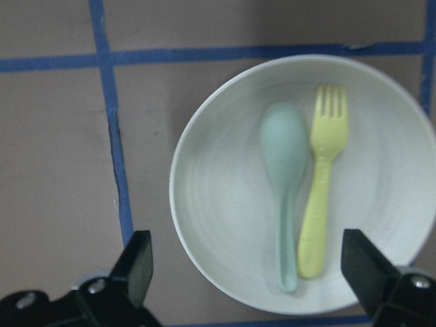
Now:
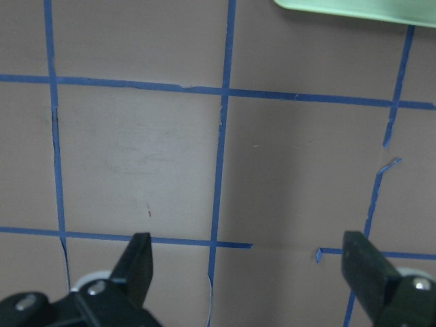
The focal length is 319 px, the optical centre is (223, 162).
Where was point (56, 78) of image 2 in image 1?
[112, 55]
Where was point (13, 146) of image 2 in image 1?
[43, 188]
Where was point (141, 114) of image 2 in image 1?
[270, 105]
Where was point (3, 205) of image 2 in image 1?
hidden
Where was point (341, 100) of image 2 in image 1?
out of view
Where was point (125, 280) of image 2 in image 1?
on the gripper
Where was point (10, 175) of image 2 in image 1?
[43, 239]
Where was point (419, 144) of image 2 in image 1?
out of view
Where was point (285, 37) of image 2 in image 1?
out of view
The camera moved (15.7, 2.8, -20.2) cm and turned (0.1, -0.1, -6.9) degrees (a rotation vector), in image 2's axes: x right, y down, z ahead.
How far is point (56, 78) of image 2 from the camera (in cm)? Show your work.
Same point in image 1: (112, 55)
Lens distortion: small
With the camera's turn undone = (112, 55) rotated by (-0.1, 0.1, 6.9) degrees = (126, 43)
Parallax in x = 126 - 56 = 70 px
Pixels from centre = 126 - 223 = -97 px
Depth = (focal length * move right - pixels from centre * move ahead) / parallax = (319 * 15.7 - (-97) * (-20.2)) / 70 = (5008.3 - 1959.4) / 70 = 3048.9 / 70 = 43.6 cm
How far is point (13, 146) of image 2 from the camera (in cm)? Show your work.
Same point in image 1: (43, 188)
Lens distortion: small
With the camera's turn undone = (43, 188) rotated by (-0.1, 0.1, 6.9) degrees = (42, 167)
Parallax in x = 42 - 13 = 29 px
Pixels from centre = 42 - 223 = -181 px
Depth = (focal length * move right - pixels from centre * move ahead) / parallax = (319 * 15.7 - (-181) * (-20.2)) / 29 = (5008.3 - 3656.2) / 29 = 1352.1 / 29 = 46.6 cm
